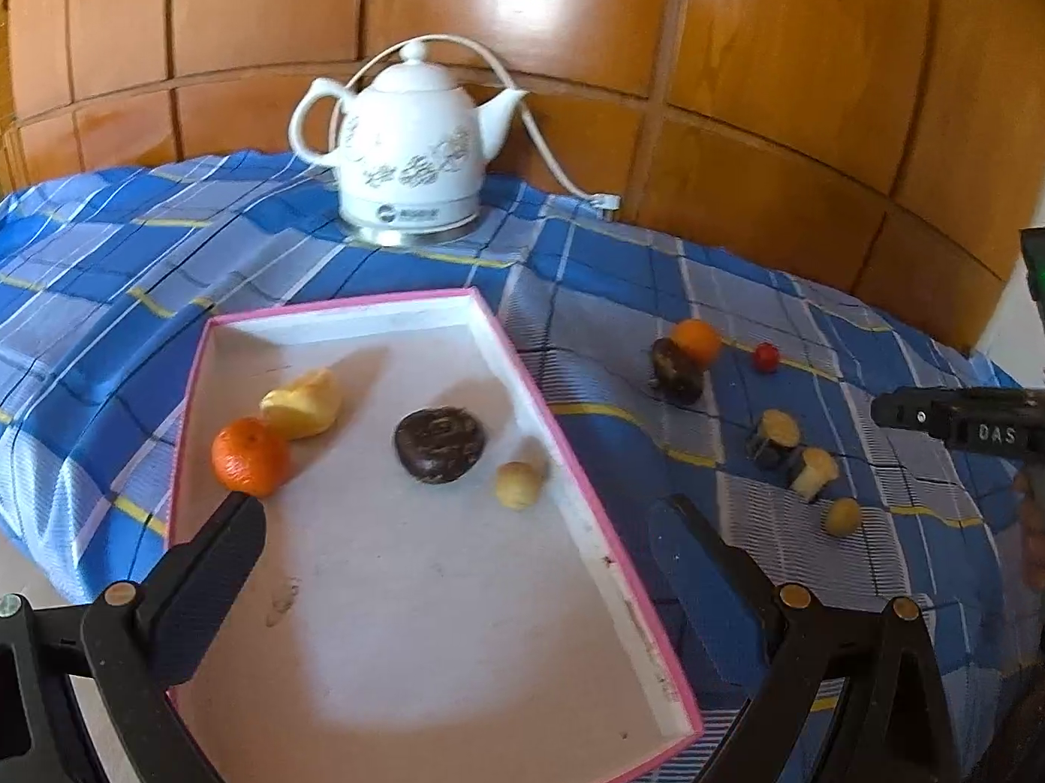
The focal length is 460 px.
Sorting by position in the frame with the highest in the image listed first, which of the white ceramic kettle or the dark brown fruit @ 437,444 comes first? the white ceramic kettle
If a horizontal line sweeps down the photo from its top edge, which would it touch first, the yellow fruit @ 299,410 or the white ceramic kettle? the white ceramic kettle
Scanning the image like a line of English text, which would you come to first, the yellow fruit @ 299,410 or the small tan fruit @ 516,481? the yellow fruit
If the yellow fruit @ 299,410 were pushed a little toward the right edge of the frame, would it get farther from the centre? no
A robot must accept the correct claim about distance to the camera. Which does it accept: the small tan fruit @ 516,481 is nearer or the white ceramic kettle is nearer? the small tan fruit is nearer
